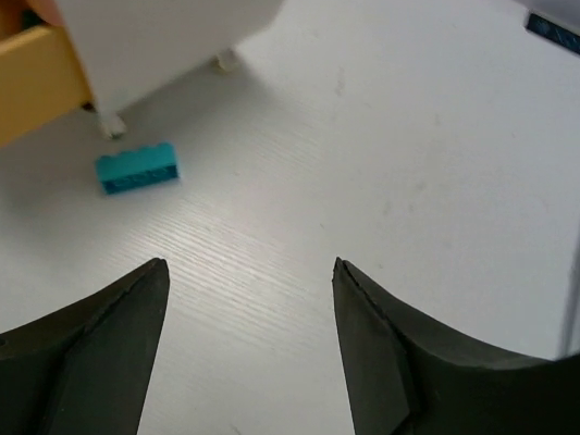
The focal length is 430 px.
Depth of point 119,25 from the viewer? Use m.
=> Estimated at 0.220 metres.
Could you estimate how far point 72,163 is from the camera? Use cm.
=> Close to 35.9 centimetres.
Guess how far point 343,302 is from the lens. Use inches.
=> Depth: 5.4 inches.
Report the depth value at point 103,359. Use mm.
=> Estimated at 90 millimetres.
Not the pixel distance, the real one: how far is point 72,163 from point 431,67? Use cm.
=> Around 37.4 centimetres.
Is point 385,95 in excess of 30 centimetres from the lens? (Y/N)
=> Y
